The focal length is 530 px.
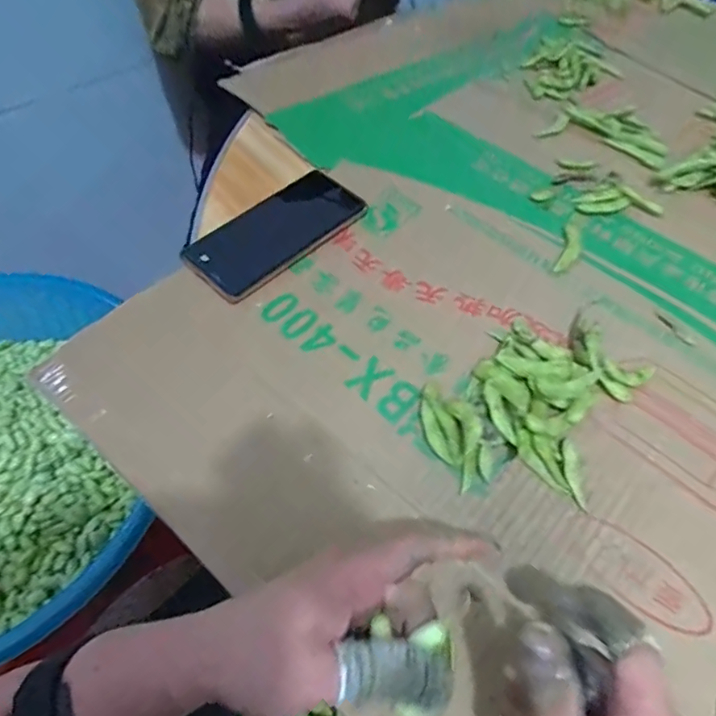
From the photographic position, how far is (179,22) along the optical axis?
75.3 cm

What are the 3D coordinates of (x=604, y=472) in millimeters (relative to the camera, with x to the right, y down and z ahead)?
(173, 81, 372)

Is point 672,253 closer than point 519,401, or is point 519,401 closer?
point 519,401

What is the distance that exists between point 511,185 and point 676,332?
215mm

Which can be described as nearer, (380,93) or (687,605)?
(687,605)

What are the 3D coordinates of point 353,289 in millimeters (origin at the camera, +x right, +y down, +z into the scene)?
(-4, -58, 449)

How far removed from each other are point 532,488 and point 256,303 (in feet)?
0.836

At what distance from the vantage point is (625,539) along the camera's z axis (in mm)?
349

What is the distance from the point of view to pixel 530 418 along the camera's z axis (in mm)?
366

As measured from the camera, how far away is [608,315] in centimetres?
44.0

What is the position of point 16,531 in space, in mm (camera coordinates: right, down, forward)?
(-290, 148, 449)

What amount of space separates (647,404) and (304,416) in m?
0.263

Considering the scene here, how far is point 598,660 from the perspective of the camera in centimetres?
25.2

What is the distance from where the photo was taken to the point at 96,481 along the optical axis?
496 mm

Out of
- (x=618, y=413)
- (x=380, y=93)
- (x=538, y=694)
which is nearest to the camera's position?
(x=538, y=694)

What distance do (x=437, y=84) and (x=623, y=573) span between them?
57.3 centimetres

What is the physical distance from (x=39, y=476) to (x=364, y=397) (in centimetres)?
30.2

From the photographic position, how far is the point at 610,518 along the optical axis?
0.356 meters

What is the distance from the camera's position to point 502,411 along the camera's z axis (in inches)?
14.89

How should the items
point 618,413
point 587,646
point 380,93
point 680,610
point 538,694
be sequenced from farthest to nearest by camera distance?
point 380,93 > point 618,413 > point 680,610 > point 587,646 > point 538,694

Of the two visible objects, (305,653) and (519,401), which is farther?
(519,401)

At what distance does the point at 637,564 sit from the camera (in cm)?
34.2

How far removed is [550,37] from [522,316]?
1.621 ft
